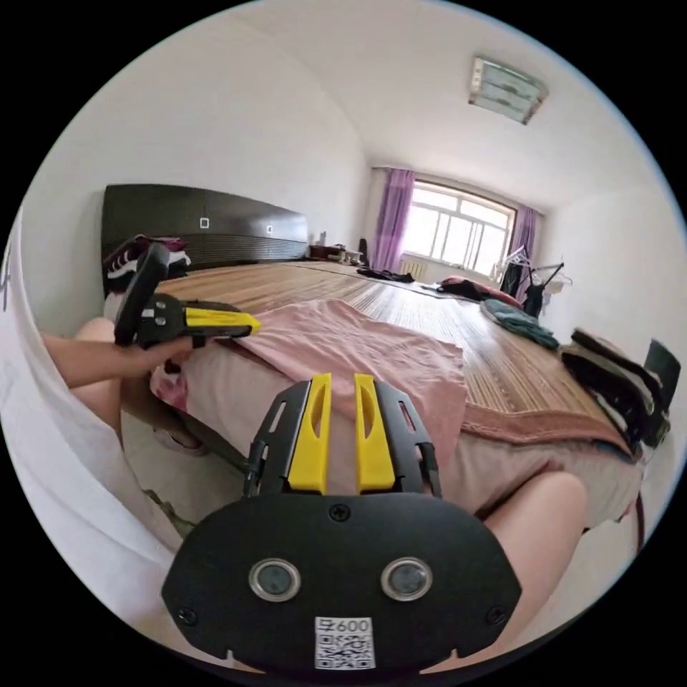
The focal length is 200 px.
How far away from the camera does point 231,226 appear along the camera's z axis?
1643 mm

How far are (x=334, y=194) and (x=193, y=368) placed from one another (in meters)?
4.233

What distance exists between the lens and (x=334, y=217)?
3.597m

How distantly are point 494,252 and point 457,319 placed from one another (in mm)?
5880

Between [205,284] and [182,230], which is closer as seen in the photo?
[205,284]

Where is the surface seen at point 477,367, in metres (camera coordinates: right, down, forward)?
(0.360, 0.041, 0.454)

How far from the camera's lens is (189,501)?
0.595 metres

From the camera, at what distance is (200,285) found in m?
0.806

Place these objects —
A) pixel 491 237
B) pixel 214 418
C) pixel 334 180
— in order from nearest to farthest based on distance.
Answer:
pixel 214 418 < pixel 334 180 < pixel 491 237

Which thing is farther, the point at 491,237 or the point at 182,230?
the point at 491,237

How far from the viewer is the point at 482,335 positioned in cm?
70.4

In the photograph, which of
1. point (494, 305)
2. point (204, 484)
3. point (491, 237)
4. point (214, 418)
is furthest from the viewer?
point (491, 237)

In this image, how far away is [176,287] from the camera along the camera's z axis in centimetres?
73.2

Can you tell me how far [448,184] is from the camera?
388.5cm

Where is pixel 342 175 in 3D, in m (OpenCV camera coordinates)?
(0.062, -3.579, 3.191)

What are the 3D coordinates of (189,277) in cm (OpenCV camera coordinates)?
(-86.1, -42.6, 92.2)

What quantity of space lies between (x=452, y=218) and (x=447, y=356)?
241.77 inches

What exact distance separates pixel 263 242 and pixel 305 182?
53.45 inches

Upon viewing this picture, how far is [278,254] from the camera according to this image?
2.444m

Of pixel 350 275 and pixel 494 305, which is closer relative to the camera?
pixel 494 305

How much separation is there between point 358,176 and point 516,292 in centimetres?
433.5

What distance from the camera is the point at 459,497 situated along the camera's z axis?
0.199 m

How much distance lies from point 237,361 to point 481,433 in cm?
45.7
